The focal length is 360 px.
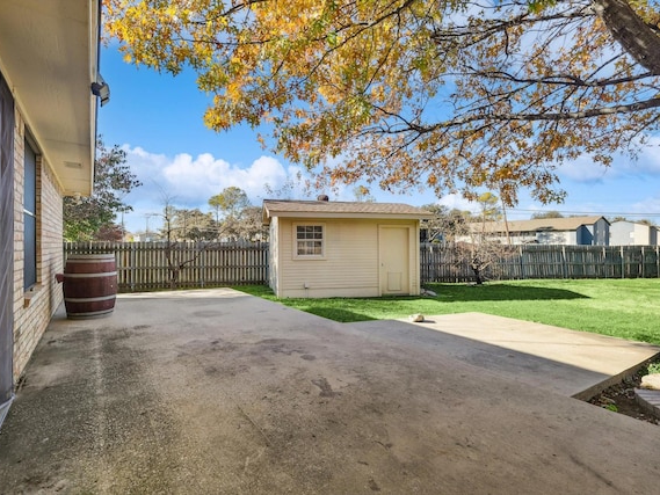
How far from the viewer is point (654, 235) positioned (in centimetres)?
4236

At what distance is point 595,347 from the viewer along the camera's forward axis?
462 centimetres

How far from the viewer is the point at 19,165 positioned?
10.8ft

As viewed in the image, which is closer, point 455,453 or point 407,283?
point 455,453

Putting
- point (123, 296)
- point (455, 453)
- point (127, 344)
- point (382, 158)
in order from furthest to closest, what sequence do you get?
point (123, 296), point (382, 158), point (127, 344), point (455, 453)

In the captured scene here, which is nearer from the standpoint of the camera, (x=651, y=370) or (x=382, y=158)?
(x=651, y=370)

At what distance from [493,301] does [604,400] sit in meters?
6.46

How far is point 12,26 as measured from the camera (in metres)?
2.13

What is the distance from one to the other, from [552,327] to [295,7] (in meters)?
5.87

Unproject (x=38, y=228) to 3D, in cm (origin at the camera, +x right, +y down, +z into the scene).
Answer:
(-388, -25, 467)

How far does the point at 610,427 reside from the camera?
2457mm

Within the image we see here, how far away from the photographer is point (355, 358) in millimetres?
3818

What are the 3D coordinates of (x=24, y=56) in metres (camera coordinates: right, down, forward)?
(-2.20, -1.38, 2.52)

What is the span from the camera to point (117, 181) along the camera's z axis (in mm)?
16311

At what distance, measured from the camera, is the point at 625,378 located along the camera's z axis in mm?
3676

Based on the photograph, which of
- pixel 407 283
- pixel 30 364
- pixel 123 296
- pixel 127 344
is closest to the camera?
pixel 30 364

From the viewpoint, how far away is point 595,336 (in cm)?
524

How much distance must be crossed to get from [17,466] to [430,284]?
13054mm

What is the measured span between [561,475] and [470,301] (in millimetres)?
7852

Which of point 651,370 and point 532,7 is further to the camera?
point 651,370

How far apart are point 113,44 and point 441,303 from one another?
821 cm

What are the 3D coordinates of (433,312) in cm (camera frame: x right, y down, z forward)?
(211, 134, 753)

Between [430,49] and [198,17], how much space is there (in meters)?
2.51
